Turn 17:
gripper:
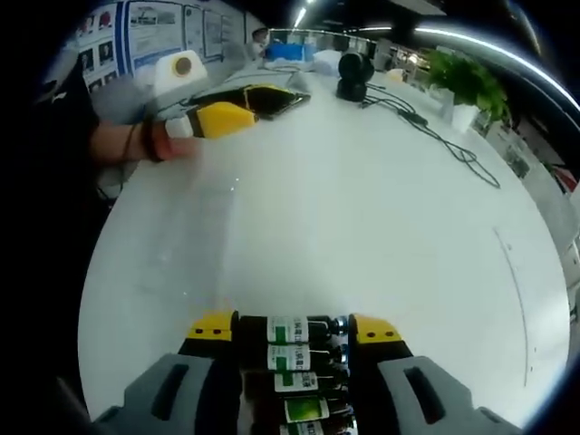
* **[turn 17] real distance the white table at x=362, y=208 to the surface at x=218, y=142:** 22.4 cm
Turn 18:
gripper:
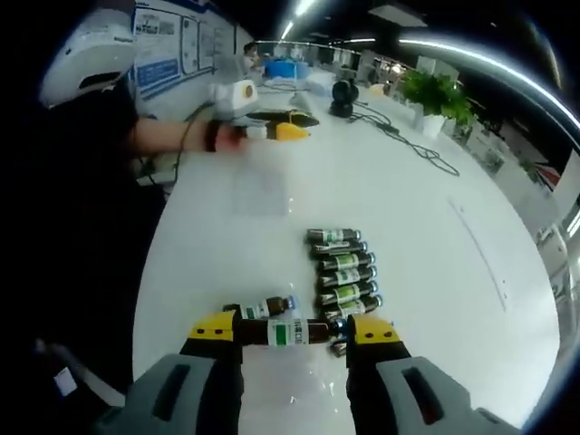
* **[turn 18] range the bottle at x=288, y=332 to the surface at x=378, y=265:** 16.4 cm
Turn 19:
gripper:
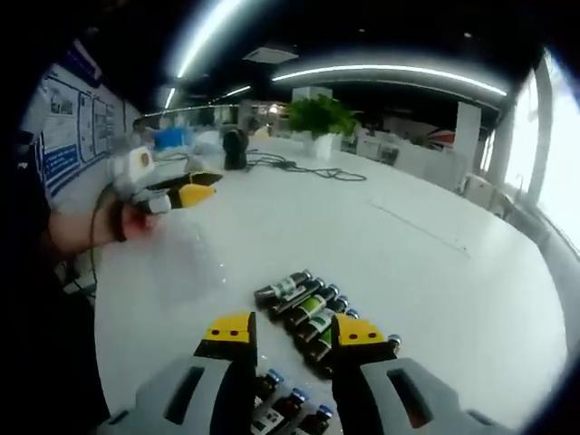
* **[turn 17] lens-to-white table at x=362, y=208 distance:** 18.9 cm
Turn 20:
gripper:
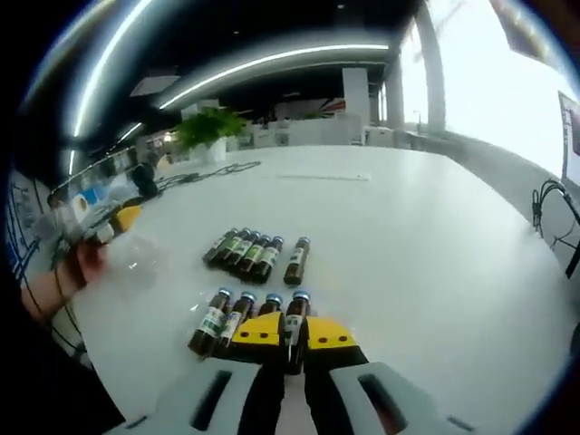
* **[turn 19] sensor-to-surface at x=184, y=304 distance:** 17.0 cm
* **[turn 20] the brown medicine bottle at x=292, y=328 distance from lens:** 11.1 cm
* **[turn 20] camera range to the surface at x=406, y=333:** 12.1 cm
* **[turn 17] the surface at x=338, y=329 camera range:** 10.6 cm
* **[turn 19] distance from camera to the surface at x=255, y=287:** 20.9 cm
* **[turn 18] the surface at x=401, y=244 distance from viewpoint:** 25.4 cm
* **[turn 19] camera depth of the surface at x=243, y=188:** 47.8 cm
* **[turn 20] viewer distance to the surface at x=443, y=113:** 135.3 cm
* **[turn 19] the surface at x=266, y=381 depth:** 10.7 cm
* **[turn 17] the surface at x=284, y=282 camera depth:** 14.0 cm
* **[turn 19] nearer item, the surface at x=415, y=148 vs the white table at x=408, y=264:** The white table at x=408, y=264
